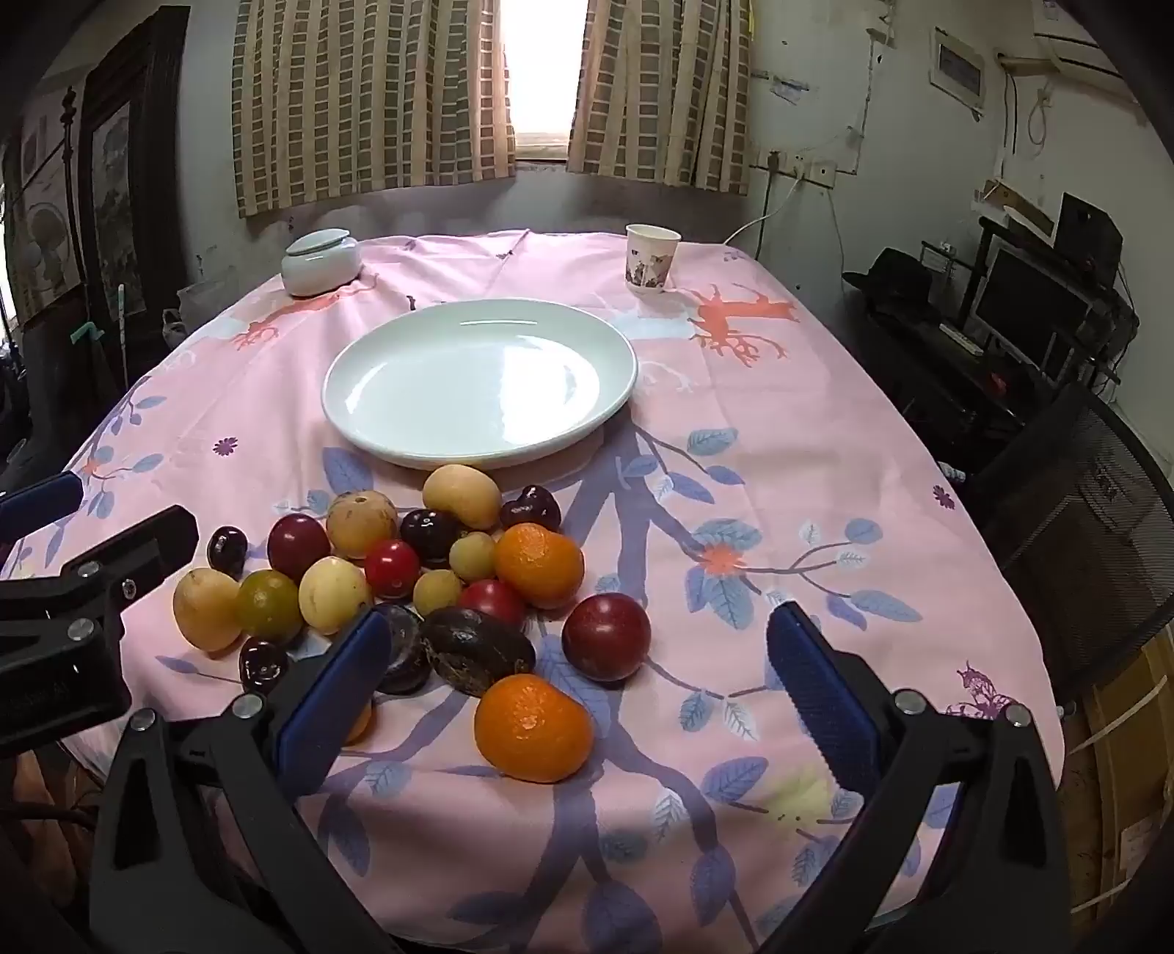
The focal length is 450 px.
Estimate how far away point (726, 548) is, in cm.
25.2
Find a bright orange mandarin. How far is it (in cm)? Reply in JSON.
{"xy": [532, 730], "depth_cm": 14.1}
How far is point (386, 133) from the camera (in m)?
0.861
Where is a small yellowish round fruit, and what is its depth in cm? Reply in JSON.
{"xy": [332, 591], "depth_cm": 18.7}
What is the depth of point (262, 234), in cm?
107.8
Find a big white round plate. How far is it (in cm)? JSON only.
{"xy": [491, 382], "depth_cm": 37.0}
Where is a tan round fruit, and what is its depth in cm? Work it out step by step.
Pixel: (454, 488)
Edges: (427, 478), (499, 510)
Apparent span = sqrt((499 - 427)^2 + (510 - 478)^2) = 79 px
Physical span ≈ 4.5 cm
Depth = focal length * physical span / apparent span = 450 * 4.5 / 79 = 25.6 cm
